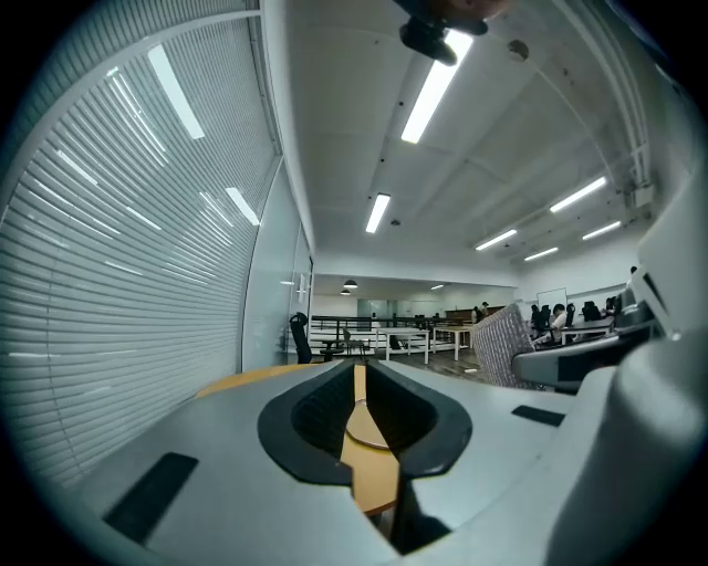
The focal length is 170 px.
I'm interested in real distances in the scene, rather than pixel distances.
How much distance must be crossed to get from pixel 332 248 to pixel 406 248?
194.9 cm

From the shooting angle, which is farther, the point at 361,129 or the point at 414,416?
the point at 361,129

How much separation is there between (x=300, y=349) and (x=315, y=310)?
120.17 inches

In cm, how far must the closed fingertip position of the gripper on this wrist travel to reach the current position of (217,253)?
81.6

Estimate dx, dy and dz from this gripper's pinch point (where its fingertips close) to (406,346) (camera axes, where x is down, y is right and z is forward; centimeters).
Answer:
(162.7, 130.8, 399.1)

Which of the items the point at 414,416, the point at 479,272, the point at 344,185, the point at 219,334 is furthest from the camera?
the point at 479,272

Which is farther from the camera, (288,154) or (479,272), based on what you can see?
(479,272)

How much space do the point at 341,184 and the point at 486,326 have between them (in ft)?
10.448

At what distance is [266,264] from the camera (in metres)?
1.172

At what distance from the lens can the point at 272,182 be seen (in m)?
1.024

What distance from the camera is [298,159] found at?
1536 mm

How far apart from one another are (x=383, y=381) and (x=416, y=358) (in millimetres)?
4173

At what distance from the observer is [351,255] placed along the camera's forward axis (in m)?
4.055

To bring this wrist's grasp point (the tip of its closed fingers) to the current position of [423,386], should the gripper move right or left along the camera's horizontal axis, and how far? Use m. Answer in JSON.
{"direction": "right", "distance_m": 0.024}

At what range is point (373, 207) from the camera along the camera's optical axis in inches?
98.75

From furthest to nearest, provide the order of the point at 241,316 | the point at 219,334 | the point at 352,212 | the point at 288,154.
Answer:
the point at 352,212 > the point at 288,154 > the point at 241,316 > the point at 219,334

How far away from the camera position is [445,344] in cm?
414.0

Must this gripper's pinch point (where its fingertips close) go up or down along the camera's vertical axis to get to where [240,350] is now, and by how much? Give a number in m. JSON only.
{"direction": "down", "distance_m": 0.346}

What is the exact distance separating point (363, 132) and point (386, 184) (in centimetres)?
112.3

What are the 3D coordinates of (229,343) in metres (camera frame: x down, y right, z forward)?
(0.315, -0.651, 0.714)

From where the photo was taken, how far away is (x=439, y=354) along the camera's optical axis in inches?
152.20

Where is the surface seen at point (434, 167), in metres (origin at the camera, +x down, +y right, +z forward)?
(-1.964, 1.333, 2.372)

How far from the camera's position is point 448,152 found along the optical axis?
2.040 m

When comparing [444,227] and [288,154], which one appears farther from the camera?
[444,227]

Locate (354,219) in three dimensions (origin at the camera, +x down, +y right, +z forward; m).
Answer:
(-1.462, -0.033, 3.739)

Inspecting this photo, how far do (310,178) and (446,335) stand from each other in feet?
16.769

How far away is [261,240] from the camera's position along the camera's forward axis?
41.72 inches
